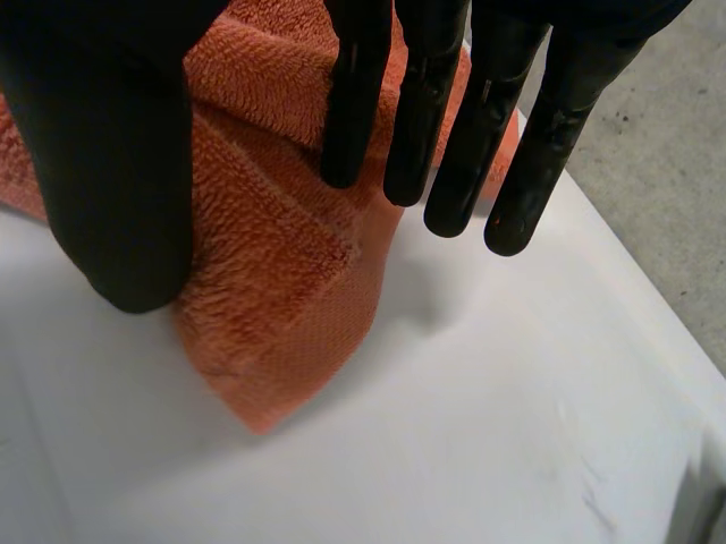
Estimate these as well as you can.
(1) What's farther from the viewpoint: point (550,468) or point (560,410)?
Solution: point (560,410)
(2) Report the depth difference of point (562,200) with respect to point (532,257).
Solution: roughly 14.6 cm
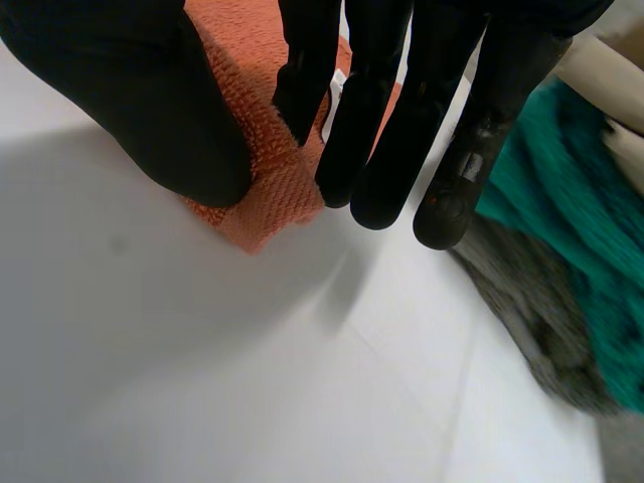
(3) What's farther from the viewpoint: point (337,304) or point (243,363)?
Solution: point (337,304)
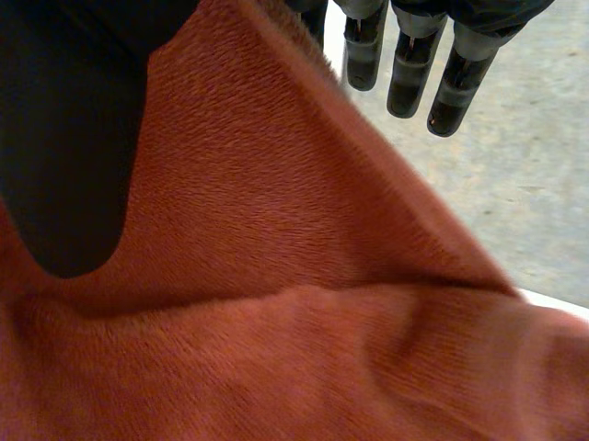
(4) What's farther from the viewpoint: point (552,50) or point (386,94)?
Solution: point (386,94)
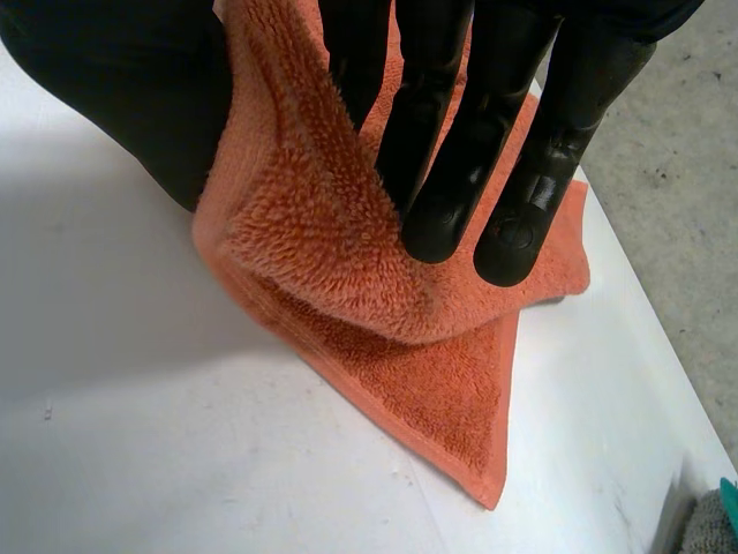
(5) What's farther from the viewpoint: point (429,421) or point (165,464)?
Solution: point (429,421)
